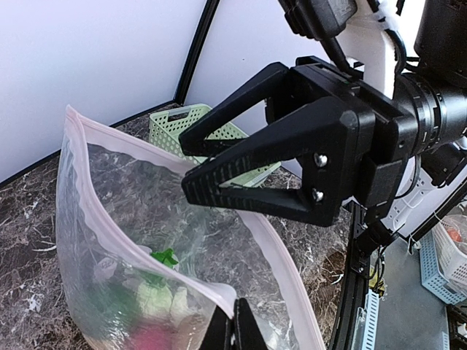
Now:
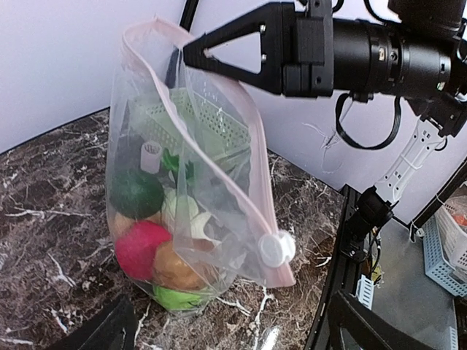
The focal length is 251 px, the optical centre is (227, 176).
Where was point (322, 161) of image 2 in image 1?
hidden
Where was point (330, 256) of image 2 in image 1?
[342, 273]
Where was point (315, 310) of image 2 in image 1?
[332, 324]
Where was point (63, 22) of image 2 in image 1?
[82, 36]
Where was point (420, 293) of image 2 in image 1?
[417, 303]
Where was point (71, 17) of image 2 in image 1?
[89, 30]
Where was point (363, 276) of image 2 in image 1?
[369, 290]
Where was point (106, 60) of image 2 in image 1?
[122, 73]
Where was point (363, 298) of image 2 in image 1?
[370, 310]
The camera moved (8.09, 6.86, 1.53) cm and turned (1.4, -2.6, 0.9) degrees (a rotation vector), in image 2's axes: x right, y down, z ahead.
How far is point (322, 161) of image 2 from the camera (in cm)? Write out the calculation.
Match in image 1: hidden, so can't triangulate
Estimated depth ≈ 76.5 cm
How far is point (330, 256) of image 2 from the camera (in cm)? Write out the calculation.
Match in image 1: (342, 273)
Lens distortion: too large to triangulate
Estimated depth ≈ 49.7 cm
